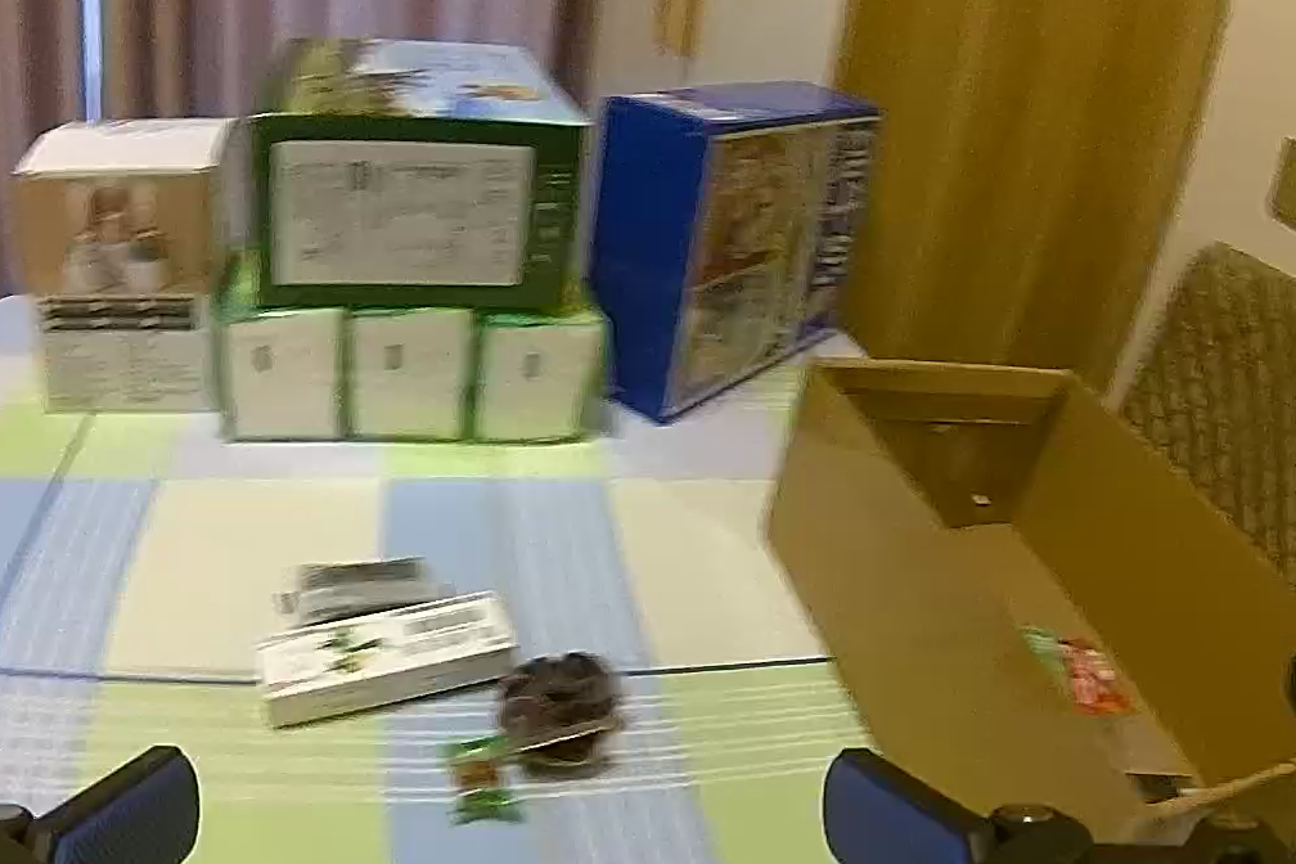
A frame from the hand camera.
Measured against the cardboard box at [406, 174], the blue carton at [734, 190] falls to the right in the image.
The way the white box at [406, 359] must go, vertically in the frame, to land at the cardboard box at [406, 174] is up.
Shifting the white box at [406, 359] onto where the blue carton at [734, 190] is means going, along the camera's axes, 22.3 centimeters to the right, 12.4 centimeters up and 0.8 centimeters forward.
